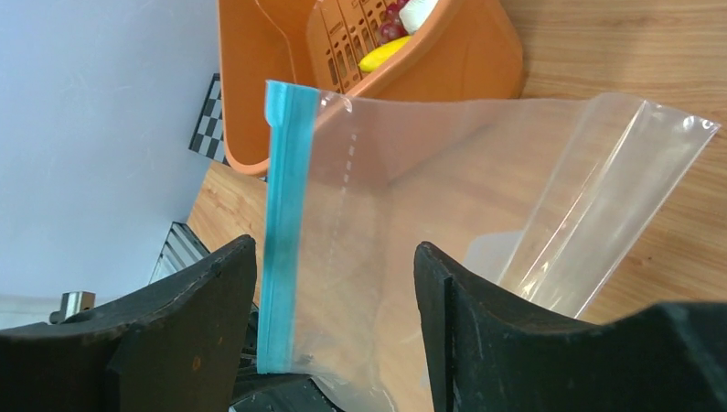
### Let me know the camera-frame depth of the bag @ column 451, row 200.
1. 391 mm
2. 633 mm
1. 391 mm

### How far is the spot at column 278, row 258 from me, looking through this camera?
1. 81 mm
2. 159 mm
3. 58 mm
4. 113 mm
2. 159 mm

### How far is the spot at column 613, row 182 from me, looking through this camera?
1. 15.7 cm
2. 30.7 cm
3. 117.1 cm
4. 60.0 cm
2. 30.7 cm

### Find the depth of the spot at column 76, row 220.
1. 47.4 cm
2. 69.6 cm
2. 69.6 cm

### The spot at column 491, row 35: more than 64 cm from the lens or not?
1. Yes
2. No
2. No

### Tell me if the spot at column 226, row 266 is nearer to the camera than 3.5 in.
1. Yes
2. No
2. No

